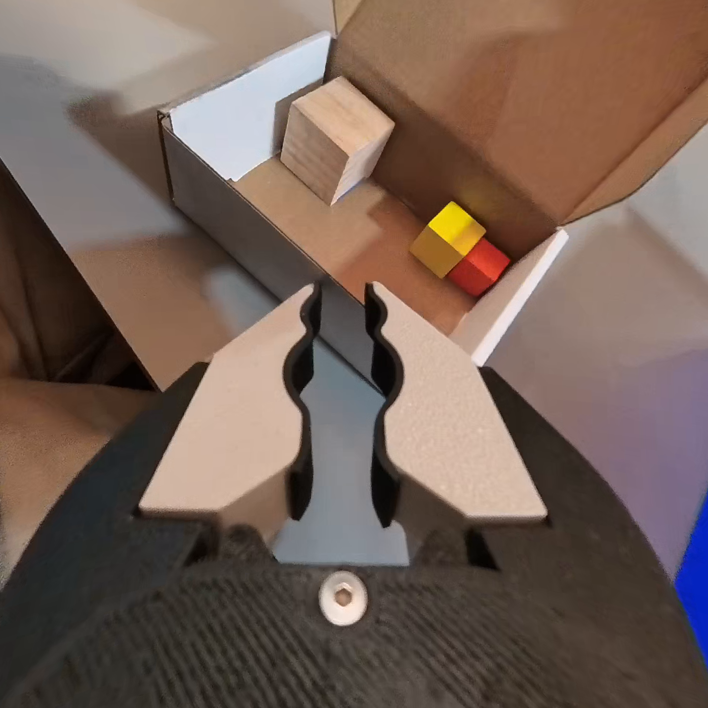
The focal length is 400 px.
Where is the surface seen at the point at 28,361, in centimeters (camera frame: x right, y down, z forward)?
(-21.0, 0.3, 25.3)

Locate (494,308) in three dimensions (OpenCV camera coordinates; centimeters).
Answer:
(6.1, -2.1, 17.6)

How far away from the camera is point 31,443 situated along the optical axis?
0.209 m

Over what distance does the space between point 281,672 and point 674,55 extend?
241 millimetres

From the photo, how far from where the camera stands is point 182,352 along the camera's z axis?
0.557ft

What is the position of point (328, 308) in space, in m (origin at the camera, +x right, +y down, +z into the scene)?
(-0.012, -0.021, 0.169)

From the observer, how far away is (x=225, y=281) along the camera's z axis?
0.609ft

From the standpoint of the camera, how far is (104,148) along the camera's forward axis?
18.7cm

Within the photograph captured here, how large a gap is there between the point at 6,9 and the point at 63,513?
28.4cm

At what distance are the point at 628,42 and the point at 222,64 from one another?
0.213m

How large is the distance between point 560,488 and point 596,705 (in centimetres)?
3.0

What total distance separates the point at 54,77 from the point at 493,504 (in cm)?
27.3

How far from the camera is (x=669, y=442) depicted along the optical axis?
23.8 centimetres

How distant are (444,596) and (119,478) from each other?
5.4cm

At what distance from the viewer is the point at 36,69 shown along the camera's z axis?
0.189 metres

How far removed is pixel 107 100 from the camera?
0.644 feet

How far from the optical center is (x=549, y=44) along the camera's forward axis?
0.553ft

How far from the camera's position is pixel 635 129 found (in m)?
0.170
